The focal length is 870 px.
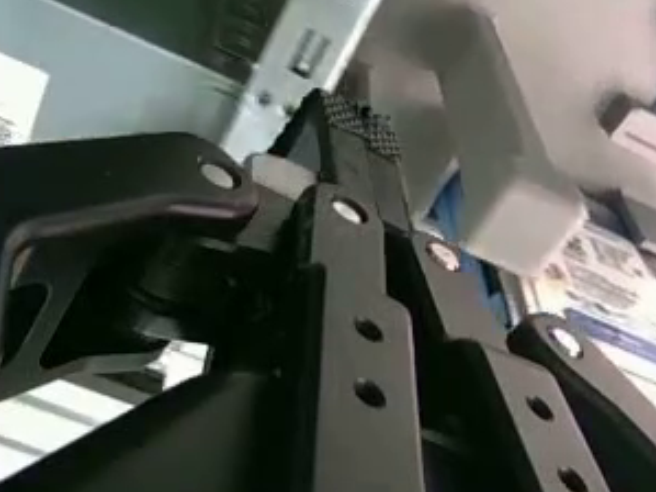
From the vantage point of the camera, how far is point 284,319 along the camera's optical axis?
0.10 metres

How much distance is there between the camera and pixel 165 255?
0.347 feet

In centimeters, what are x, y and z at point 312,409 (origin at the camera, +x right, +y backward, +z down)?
(-0.1, -7.9, 1.5)

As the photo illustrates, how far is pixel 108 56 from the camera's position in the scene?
8.14 inches

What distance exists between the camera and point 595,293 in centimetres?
32.8

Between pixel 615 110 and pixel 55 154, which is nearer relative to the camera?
pixel 55 154

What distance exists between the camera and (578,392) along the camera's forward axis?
0.367ft

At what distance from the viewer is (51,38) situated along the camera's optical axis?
0.20 m

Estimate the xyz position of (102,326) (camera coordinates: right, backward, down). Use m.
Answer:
(-0.027, -0.105, 0.010)

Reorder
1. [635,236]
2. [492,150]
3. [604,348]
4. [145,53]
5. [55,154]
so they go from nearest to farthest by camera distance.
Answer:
[55,154], [145,53], [492,150], [604,348], [635,236]

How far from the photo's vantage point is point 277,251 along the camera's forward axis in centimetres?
11.4

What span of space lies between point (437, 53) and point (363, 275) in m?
0.28

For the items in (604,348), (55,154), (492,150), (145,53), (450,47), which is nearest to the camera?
(55,154)

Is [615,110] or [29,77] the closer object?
[29,77]

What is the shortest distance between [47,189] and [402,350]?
42 mm

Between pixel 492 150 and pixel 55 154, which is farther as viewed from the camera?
pixel 492 150

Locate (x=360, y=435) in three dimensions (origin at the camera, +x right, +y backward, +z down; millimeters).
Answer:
(3, -78, 17)

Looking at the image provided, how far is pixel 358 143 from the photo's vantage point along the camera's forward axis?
14.8 centimetres

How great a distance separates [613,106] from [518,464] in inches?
12.67

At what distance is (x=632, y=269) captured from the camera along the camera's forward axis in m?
0.36

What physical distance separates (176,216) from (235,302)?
0.02 metres

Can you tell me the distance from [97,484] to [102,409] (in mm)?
445

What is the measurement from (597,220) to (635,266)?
1.20 inches
